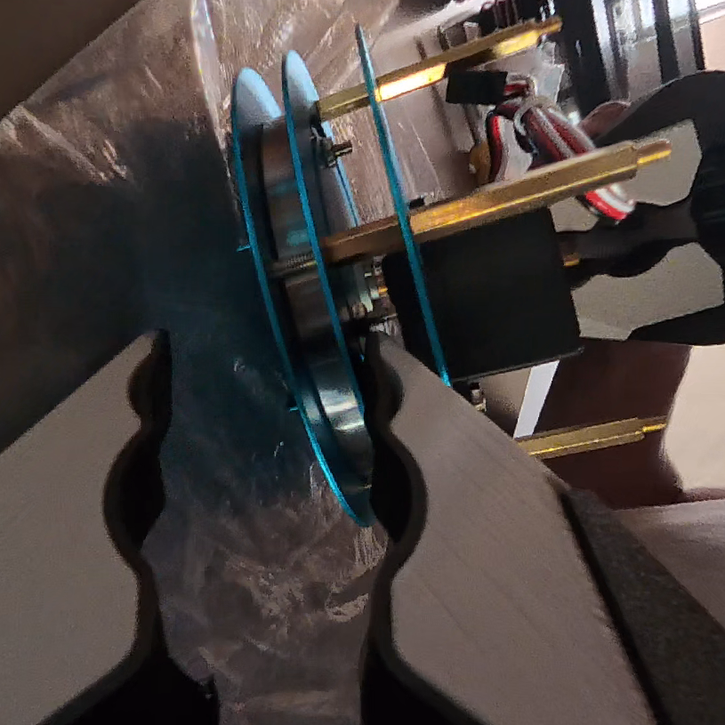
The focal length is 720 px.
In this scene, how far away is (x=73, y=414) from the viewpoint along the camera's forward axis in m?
0.10

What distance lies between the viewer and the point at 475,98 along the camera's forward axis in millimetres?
268

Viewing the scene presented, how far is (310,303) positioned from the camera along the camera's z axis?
14.5cm

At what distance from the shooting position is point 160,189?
0.544 feet

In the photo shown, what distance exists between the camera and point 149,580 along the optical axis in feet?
0.25

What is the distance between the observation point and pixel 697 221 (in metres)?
0.28

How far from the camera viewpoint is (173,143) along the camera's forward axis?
0.17 meters

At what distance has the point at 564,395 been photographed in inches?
17.55

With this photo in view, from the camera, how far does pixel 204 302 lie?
0.571ft
